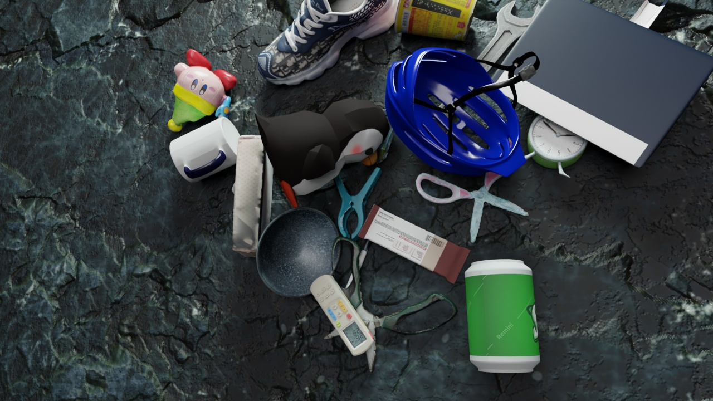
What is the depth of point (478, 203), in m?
0.759
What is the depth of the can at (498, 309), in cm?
67.6
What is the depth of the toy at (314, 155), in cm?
75.3
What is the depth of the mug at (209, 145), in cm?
84.3
